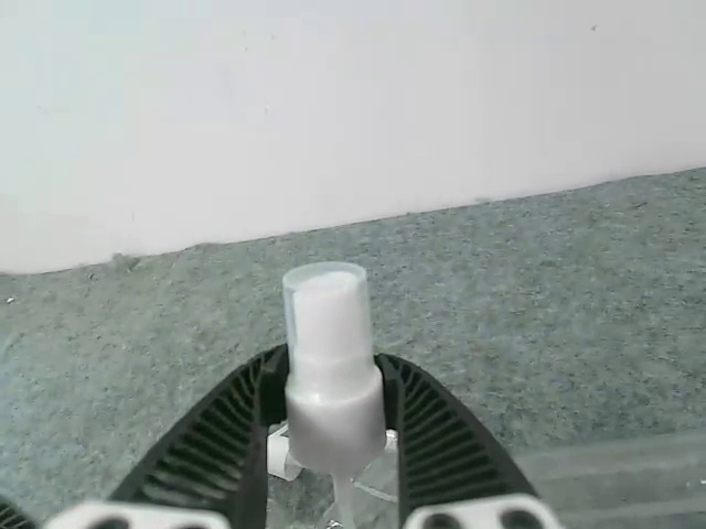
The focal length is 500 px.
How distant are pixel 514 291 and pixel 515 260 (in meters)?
0.029

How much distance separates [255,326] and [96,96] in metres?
0.230

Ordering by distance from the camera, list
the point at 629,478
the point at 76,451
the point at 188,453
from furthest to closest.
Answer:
1. the point at 76,451
2. the point at 629,478
3. the point at 188,453

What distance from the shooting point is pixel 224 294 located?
15.78 inches

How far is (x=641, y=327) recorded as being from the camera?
0.277 m

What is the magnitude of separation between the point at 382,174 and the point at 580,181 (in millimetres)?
156

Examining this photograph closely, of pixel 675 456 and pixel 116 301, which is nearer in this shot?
pixel 675 456

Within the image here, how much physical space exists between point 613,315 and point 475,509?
25.2cm

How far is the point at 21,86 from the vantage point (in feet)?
1.344

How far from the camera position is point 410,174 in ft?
1.344

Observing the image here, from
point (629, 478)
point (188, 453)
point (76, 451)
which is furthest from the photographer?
point (76, 451)

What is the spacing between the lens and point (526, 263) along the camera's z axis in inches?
13.26

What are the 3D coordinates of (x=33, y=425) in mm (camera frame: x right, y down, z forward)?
(-220, 115, 348)

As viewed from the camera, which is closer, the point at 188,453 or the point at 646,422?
the point at 188,453

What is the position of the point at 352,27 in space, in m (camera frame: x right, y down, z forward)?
(0.002, -0.165, 0.352)

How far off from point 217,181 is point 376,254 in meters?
0.158

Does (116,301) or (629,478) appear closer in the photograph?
(629,478)

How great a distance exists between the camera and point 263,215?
450 mm

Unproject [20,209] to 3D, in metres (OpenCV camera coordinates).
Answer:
(-0.316, -0.050, 0.481)

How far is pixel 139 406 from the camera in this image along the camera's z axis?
1.092ft

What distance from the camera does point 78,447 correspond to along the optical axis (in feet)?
1.055

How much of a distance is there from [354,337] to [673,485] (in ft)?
0.620

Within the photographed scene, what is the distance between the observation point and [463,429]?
9.7 centimetres
